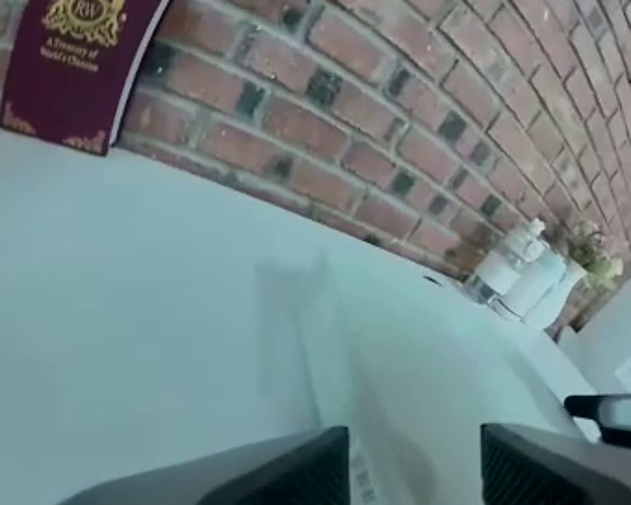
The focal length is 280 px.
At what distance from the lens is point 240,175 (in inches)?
15.07

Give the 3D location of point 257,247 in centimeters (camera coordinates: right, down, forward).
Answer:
(-6.1, -0.5, 30.5)

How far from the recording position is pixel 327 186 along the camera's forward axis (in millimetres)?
408

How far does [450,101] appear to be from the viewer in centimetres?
35.0

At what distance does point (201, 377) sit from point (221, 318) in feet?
0.175

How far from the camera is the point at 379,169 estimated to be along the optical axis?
1.321ft

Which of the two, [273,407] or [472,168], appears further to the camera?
[472,168]

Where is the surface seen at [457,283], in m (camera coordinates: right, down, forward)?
(0.288, 0.061, 0.519)

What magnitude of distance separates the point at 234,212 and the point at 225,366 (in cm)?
20.2

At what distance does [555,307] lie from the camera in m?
0.483

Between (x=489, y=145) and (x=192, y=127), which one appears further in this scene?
(x=489, y=145)

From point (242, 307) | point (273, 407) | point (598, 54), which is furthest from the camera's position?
point (598, 54)

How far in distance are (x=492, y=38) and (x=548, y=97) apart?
160 mm

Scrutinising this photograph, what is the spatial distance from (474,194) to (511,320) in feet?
0.950

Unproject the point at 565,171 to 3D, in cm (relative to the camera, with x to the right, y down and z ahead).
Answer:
(50.8, -19.3, 42.9)

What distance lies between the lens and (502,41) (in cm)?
29.7

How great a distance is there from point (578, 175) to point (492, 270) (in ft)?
1.089

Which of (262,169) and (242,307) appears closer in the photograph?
(242,307)

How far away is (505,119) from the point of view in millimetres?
367

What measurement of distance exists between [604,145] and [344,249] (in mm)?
633

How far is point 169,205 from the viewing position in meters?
0.297

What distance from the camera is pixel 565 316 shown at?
0.790m

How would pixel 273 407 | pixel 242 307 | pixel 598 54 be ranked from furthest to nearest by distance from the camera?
pixel 598 54, pixel 242 307, pixel 273 407
